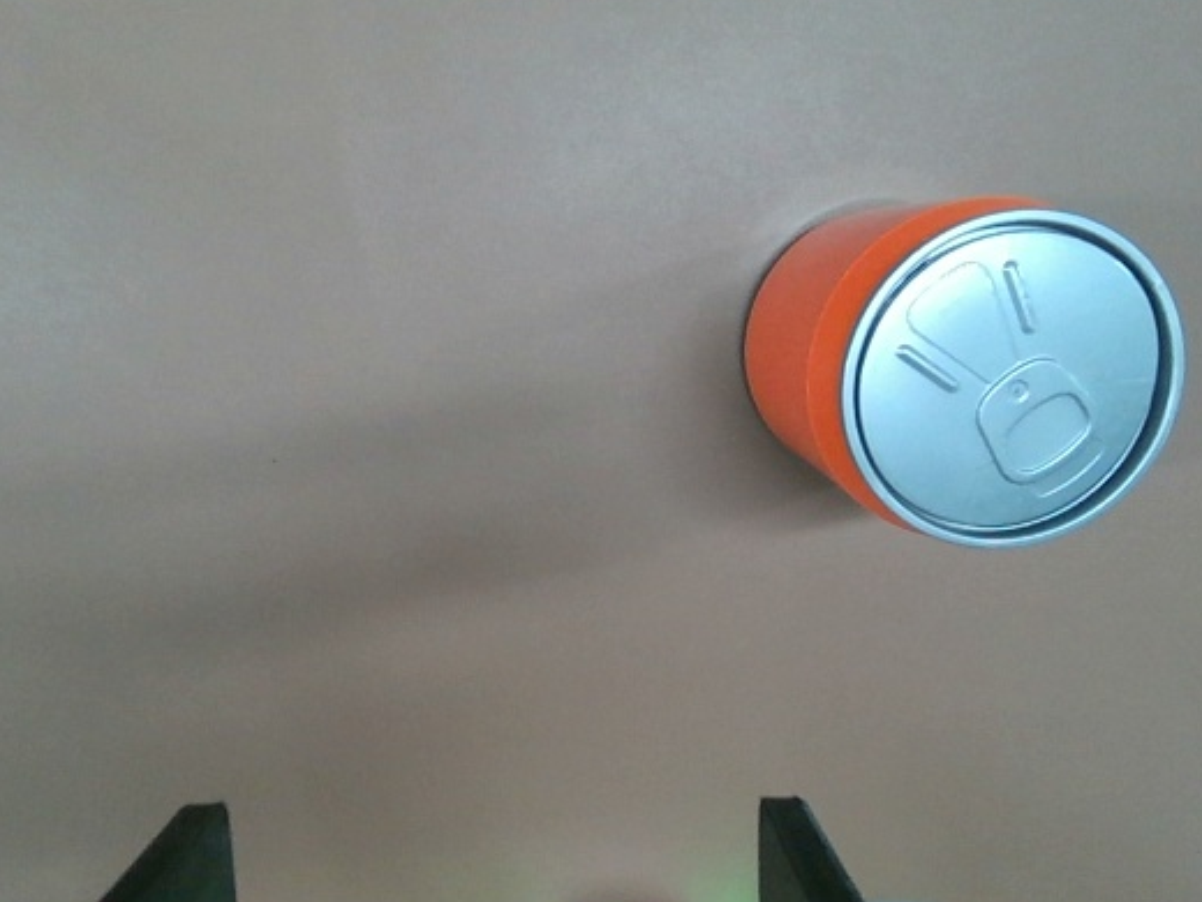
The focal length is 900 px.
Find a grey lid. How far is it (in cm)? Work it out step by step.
Position in the image: (1015, 357)
Edge pixels: (844, 378), (1182, 378)
Span in the image = 1182 - 844 = 338 px
Actual span ≈ 16.4 cm
Distance = focal length * actual span / span in the image = 900 * 16.4 / 338 = 43.7 cm
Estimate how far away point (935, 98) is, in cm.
57.9
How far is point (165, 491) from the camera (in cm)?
65.6
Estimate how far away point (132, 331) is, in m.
0.625
